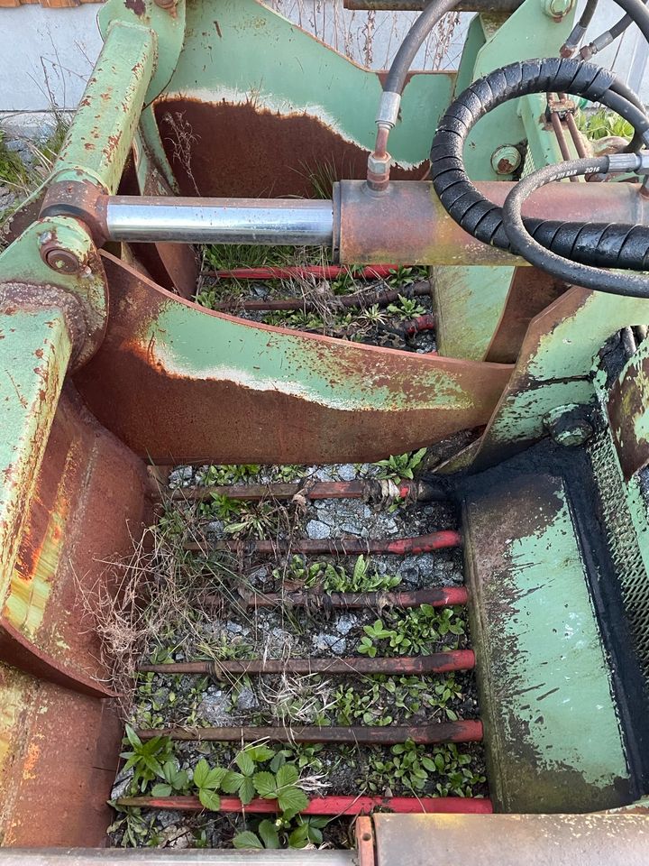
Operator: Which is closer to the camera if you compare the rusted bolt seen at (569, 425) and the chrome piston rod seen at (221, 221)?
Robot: The chrome piston rod
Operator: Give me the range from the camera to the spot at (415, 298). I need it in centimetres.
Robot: 174.5 cm
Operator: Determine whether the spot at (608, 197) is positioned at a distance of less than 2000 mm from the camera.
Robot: Yep
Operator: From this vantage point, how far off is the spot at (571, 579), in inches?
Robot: 48.1 in
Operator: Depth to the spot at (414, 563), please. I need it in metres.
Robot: 1.415 m
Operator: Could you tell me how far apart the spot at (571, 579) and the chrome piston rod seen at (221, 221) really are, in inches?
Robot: 26.3 in
